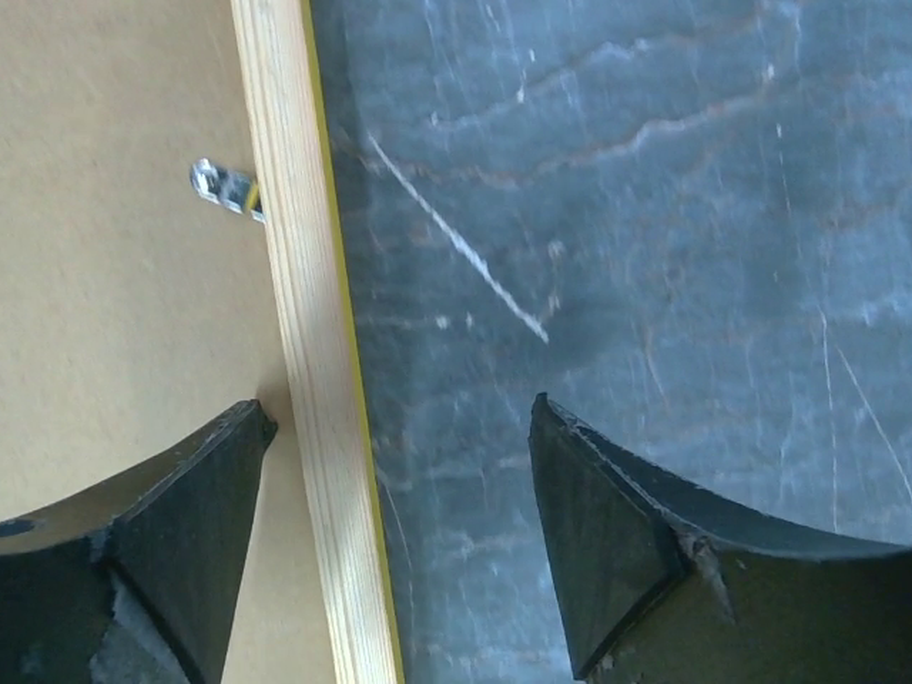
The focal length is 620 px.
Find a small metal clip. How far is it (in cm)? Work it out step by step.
Location: (223, 185)
Edges: (191, 172), (259, 201)
Span in the image = sqrt((259 - 191)**2 + (201 - 172)**2) = 74 px
Actual span ~ 1.9 cm
Distance from the camera = focal length * actual span / span in the image = 620 * 1.9 / 74 = 15.9 cm
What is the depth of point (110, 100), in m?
0.153
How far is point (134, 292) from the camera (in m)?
0.159
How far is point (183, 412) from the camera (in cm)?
16.4
